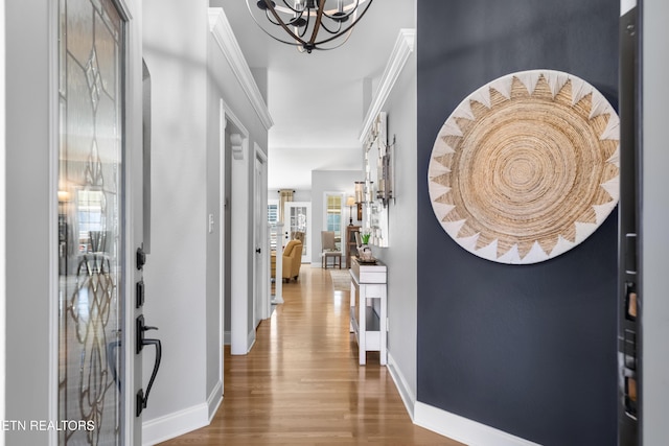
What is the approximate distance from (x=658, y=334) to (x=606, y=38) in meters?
1.59

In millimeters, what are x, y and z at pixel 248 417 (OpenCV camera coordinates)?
(-519, 1170, 2418)

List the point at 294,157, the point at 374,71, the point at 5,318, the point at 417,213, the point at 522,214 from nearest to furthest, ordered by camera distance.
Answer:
1. the point at 5,318
2. the point at 522,214
3. the point at 417,213
4. the point at 374,71
5. the point at 294,157

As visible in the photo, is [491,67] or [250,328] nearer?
[491,67]

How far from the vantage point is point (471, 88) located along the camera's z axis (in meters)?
2.13

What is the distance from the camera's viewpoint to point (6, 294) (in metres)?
0.49

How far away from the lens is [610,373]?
168 cm

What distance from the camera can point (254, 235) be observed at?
4000 mm

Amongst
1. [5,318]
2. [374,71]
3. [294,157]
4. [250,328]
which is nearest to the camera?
[5,318]

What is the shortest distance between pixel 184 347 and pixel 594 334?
204 cm

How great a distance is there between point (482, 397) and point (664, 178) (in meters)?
1.80

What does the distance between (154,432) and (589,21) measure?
114 inches

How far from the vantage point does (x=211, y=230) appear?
8.05ft

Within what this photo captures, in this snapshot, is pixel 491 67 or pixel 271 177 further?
pixel 271 177

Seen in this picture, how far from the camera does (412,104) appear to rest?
2529mm

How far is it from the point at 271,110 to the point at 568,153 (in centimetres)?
521

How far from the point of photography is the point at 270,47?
4035mm

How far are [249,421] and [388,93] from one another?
2583 millimetres

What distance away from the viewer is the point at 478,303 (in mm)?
2104

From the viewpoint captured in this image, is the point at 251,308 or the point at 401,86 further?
the point at 251,308

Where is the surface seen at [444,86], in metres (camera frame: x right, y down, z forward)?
(0.62, -0.77, 2.25)

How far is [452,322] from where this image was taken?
221 cm

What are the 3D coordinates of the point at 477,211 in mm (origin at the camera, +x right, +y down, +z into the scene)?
(742, -60, 2090)
